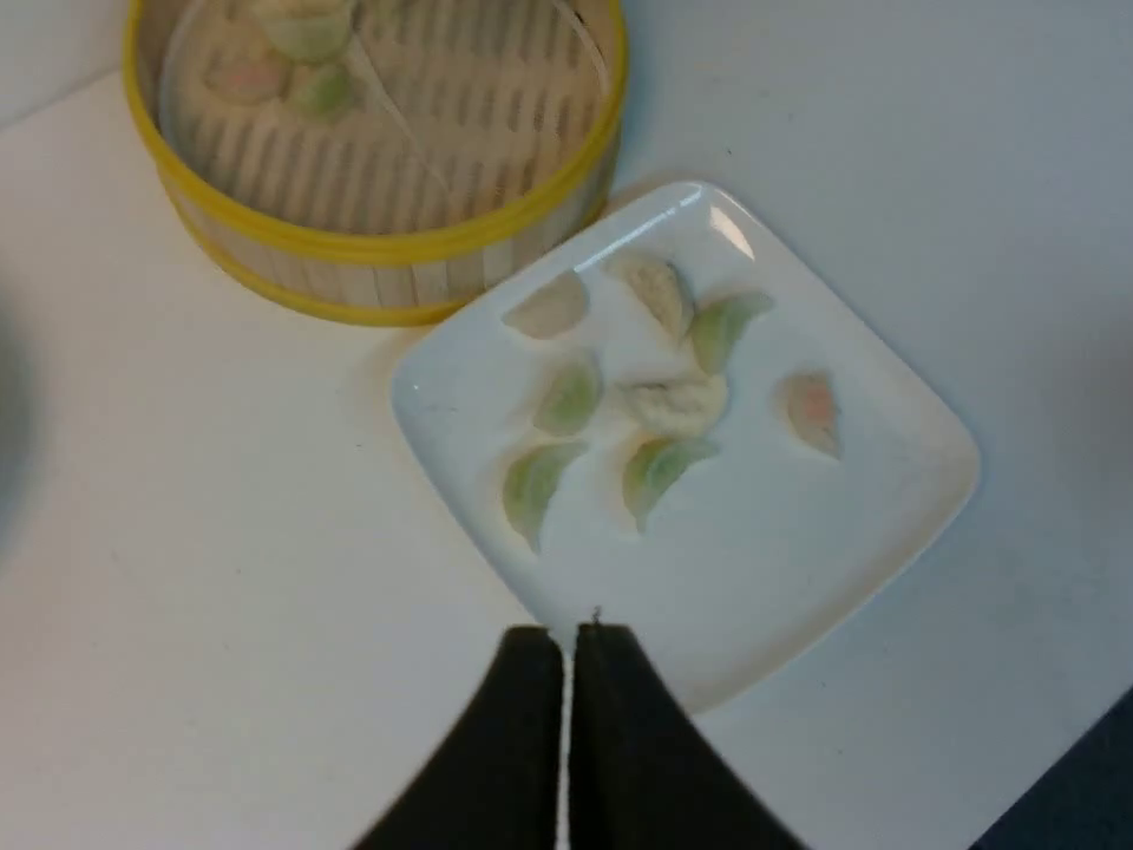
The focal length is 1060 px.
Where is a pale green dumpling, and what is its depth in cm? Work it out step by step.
Position in the image: (661, 462)
Opposite edges: (626, 506), (688, 439)
Apparent size = sqrt((688 - 626)^2 + (506 - 439)^2) = 91 px
Actual size ≈ 4.4 cm
Distance from the camera = focal length * actual size / apparent size = 1060 * 4.4 / 91 = 51.3 cm
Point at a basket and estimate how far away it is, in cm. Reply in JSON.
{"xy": [314, 210], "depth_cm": 54.3}
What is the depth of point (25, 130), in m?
0.596
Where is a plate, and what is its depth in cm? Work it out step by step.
Position in the image: (786, 527)
Opposite edges: (536, 264), (834, 625)
Apparent size = sqrt((834 - 536)^2 + (625 - 264)^2) = 468 px
Actual size ≈ 23.1 cm
Distance from the camera = focal length * actual size / apparent size = 1060 * 23.1 / 468 = 52.3 cm
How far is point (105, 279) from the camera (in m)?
0.560
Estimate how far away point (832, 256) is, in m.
0.589
